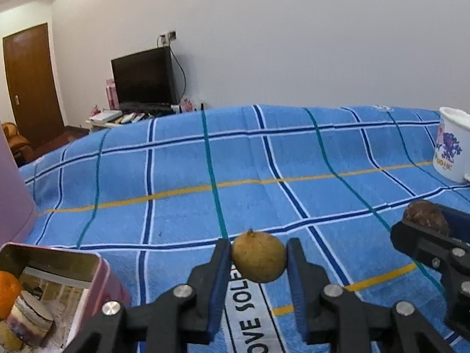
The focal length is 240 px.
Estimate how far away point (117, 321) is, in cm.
5.7
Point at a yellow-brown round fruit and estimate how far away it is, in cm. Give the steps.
Position in the image: (259, 257)
Edge pixels: (253, 281), (264, 232)
Size in the image = sqrt((264 - 253)^2 + (281 - 232)^2) = 50 px
True size: about 2.5 cm
Depth = focal length * true size / size in the image = 240 * 2.5 / 50 = 12.0 cm
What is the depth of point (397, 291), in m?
0.154
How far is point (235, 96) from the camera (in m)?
1.511
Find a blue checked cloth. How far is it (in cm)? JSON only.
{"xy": [155, 225], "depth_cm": 23.1}
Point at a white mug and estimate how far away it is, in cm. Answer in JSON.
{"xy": [462, 135], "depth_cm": 24.8}
